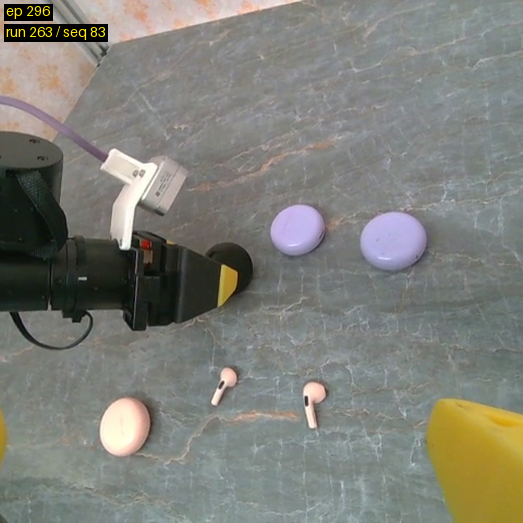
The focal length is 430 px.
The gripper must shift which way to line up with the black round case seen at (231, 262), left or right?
right

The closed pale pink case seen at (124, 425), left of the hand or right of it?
left

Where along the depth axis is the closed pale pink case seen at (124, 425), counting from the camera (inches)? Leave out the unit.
14.7

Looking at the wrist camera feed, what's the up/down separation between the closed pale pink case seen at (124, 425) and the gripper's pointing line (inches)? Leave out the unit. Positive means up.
-8.8

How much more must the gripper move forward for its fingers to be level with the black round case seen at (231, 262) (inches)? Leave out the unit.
10.9

